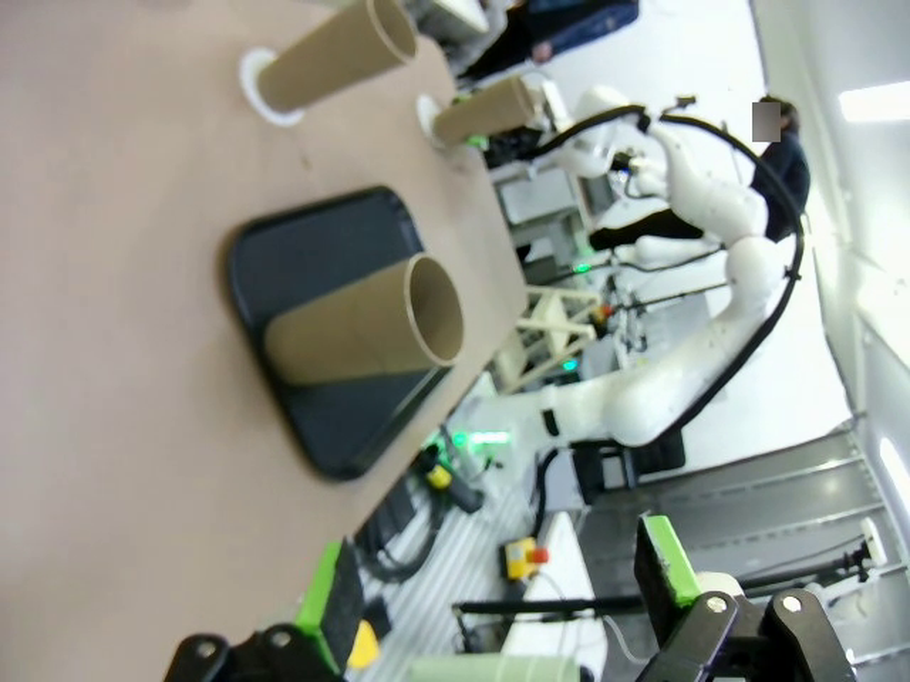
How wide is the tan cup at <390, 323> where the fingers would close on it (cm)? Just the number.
7.3
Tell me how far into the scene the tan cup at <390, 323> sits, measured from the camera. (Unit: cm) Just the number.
35.5
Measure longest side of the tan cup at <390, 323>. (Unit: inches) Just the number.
6.7
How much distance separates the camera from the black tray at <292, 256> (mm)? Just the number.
478
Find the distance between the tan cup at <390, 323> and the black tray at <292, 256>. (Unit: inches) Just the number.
7.1
